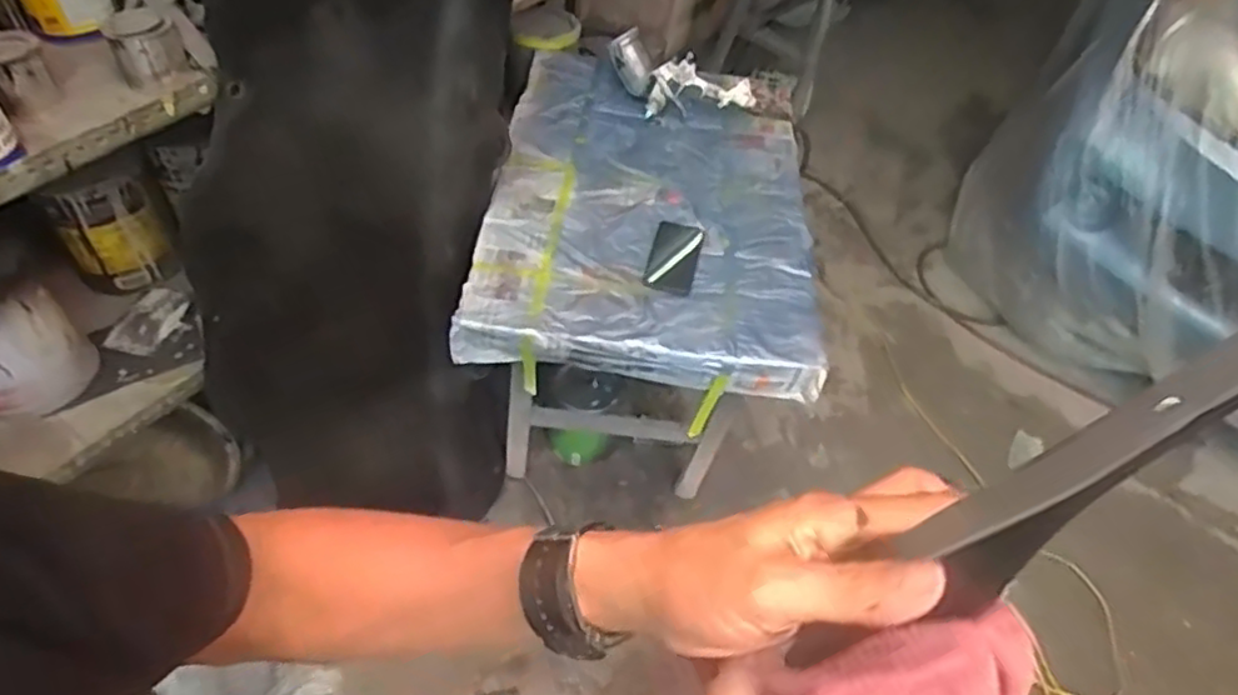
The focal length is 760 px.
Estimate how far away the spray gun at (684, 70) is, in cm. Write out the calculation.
Edge pixels: (609, 43), (753, 109)
Real size parallel to the image plane ≈ 32.6 cm
Size in pixels = √((753 - 609)² + (109 - 43)²) = 158 px
Depth = focal length · real size / size in pixels = 760 · 32.6 / 158 = 156.8 cm
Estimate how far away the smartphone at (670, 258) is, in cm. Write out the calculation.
Edge pixels: (684, 224), (665, 292)
Real size parallel to the image plane ≈ 12.4 cm
Size in pixels = √((684 - 665)² + (292 - 224)²) = 71 px
Depth = focal length · real size / size in pixels = 760 · 12.4 / 71 = 132.7 cm
